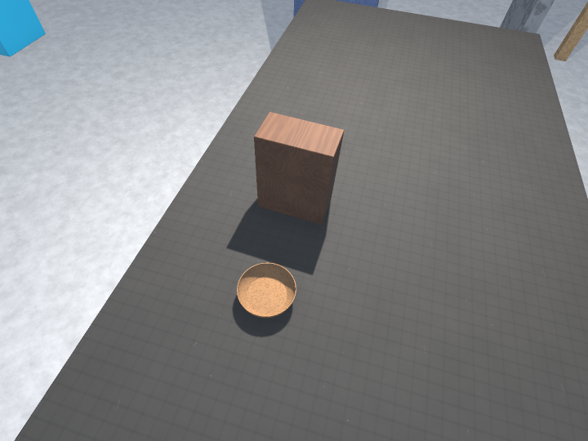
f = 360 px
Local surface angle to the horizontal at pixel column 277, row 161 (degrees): 90°
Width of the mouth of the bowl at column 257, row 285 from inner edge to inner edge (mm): 89 millimeters
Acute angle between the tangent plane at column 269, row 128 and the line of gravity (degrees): 90°
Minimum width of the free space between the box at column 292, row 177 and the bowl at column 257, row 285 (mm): 122 millimeters
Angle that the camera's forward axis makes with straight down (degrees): 37°
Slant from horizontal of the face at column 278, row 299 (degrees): 0°
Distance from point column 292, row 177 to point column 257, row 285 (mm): 186 millimeters
